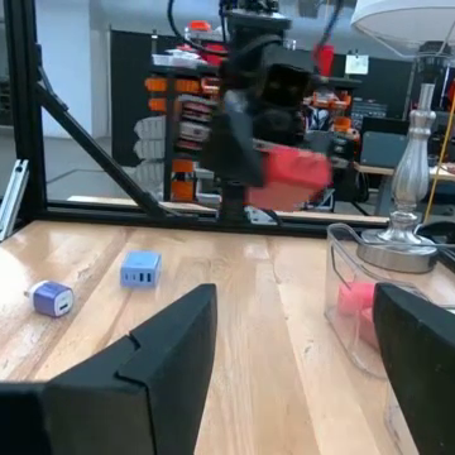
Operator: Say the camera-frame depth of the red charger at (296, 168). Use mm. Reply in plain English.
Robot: Roughly 326 mm.
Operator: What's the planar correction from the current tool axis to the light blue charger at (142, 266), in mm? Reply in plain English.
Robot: Move 154 mm left and 170 mm down.
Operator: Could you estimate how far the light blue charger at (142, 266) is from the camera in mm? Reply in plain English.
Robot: I'd say 518 mm.
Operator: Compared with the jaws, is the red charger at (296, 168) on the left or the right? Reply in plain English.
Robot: Right, I think.
